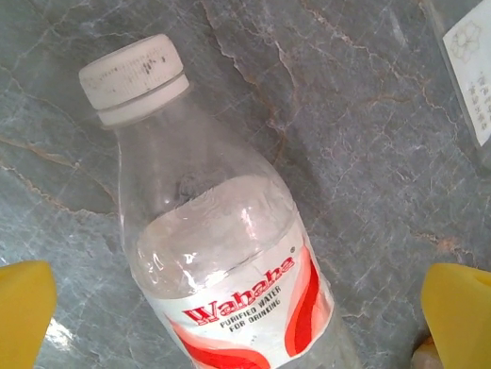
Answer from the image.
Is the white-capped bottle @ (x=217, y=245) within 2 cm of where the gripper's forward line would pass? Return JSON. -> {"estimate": true}
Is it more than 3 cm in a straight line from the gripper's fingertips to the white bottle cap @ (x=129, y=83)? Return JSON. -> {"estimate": true}
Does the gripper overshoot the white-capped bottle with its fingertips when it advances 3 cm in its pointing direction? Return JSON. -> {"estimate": true}
